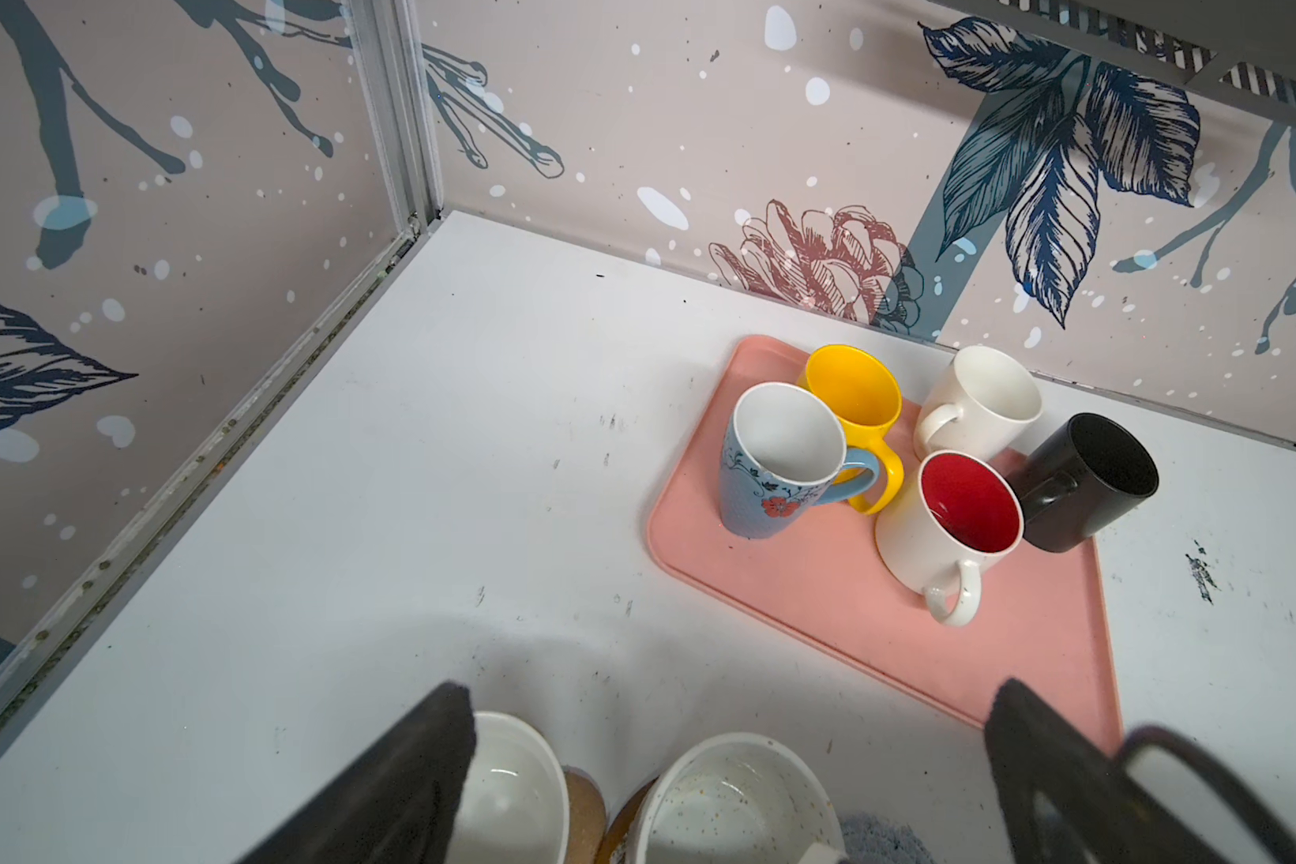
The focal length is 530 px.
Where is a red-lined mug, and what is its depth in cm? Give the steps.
Position in the image: (921, 547)
Edge pixels: (908, 587), (999, 475)
Size in pixels = sqrt((999 - 908)^2 + (587 - 475)^2) = 144 px
Physical size: about 11.1 cm
Depth = focal length * physical size / size in pixels = 530 * 11.1 / 144 = 40.9 cm
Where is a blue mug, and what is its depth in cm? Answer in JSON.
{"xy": [768, 439], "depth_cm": 41.8}
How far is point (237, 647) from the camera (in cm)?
31.0
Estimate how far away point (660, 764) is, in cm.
32.3
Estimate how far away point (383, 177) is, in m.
0.563
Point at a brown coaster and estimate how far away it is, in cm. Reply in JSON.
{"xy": [610, 857], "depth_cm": 28.5}
